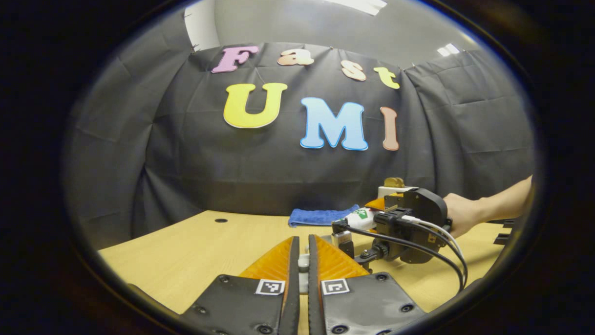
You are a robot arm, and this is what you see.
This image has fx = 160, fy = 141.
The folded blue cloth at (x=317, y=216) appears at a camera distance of sixty-seven centimetres.
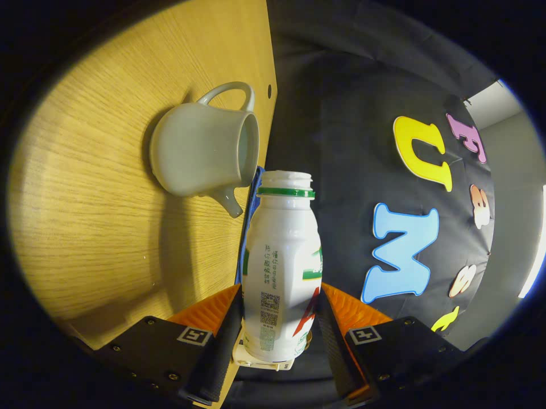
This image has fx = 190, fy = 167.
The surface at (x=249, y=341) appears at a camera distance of eleven centimetres.
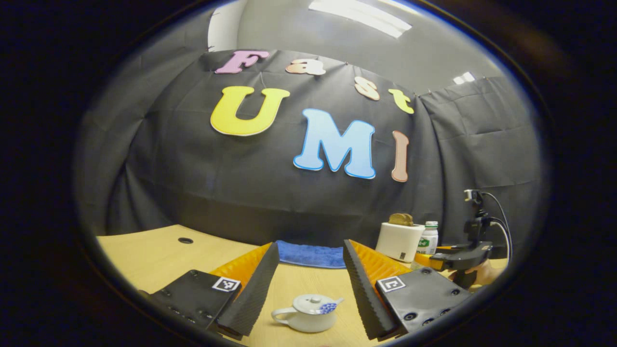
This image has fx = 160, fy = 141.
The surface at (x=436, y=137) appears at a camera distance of eighty centimetres.
